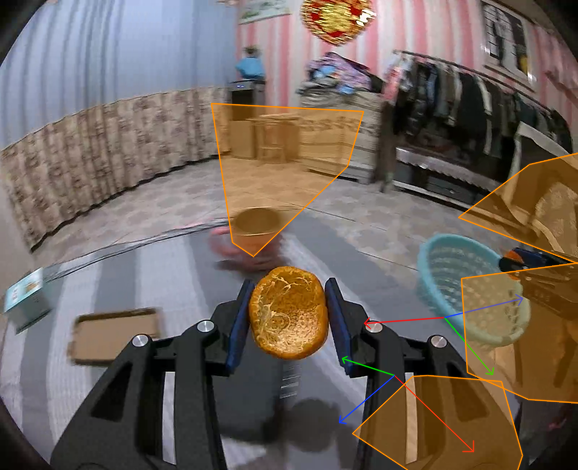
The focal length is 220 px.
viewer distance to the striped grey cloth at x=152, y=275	27.8 cm
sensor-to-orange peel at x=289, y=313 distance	10.0 cm
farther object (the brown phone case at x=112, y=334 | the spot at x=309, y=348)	the brown phone case at x=112, y=334
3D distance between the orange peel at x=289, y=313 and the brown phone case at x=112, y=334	24.3 cm
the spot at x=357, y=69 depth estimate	163.6 cm
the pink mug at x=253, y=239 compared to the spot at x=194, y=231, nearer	the pink mug at x=253, y=239
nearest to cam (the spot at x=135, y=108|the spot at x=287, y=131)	the spot at x=135, y=108
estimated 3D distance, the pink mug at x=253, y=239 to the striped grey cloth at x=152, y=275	16.8 cm
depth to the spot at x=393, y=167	195.0 cm
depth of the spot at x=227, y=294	26.3 cm
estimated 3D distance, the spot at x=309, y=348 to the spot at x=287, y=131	259.6 cm
